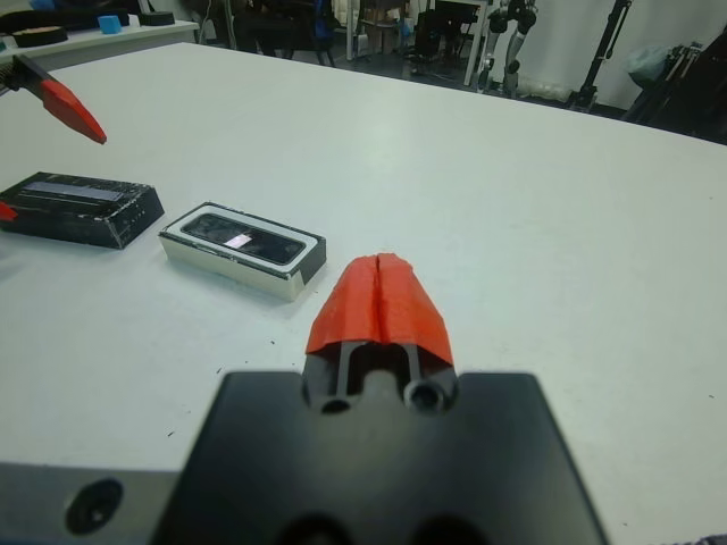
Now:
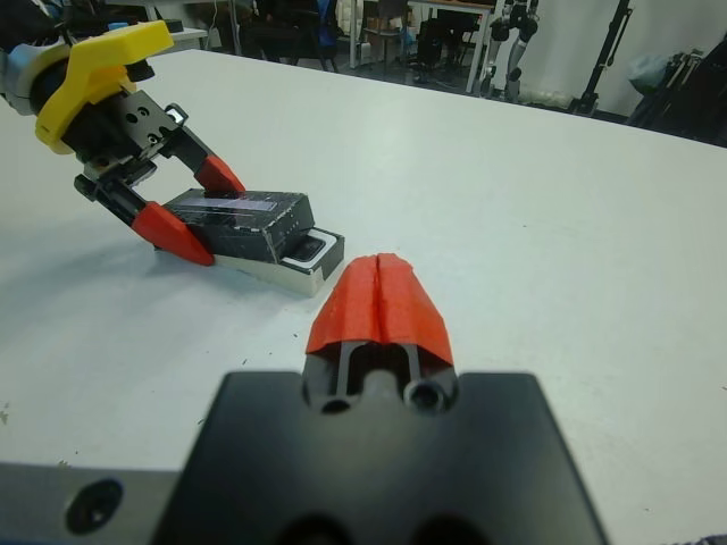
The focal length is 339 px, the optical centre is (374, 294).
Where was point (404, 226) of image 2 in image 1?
[394, 226]
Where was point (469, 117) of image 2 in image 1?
[464, 112]
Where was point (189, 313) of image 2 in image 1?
[166, 320]
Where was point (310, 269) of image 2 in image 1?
[288, 273]
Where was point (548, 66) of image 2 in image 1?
[547, 59]
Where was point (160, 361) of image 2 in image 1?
[135, 370]
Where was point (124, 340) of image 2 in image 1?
[98, 347]
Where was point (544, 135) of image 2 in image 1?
[540, 131]
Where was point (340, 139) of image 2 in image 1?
[330, 135]
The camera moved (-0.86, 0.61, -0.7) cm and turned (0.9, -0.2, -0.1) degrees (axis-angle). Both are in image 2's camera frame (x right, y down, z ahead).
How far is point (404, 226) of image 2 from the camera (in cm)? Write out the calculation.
In image 1: (394, 226)
Lens distortion: small
Without the rotation = (394, 226) rotated by (-0.9, 0.2, 0.1) degrees = (395, 232)
Shift in x = 395 − 404 = -9 px, too small to triangulate
Estimated depth ≈ 28.8 cm
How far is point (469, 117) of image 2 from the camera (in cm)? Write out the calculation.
In image 1: (464, 112)
Lens distortion: small
Without the rotation = (464, 112) rotated by (-0.9, 0.2, 0.1) degrees = (465, 119)
Shift in x = 465 − 469 = -4 px, too small to triangulate
Estimated depth ≈ 49.0 cm
